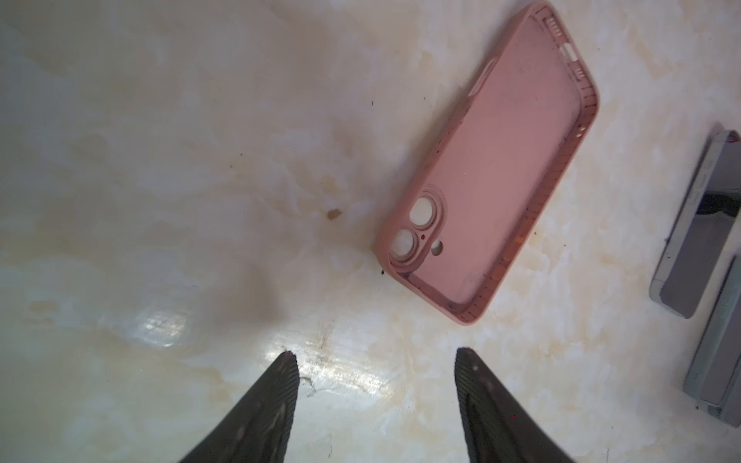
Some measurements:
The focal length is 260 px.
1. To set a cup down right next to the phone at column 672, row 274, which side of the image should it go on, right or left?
Right.
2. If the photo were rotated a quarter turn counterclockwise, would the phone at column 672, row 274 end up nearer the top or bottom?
Top.
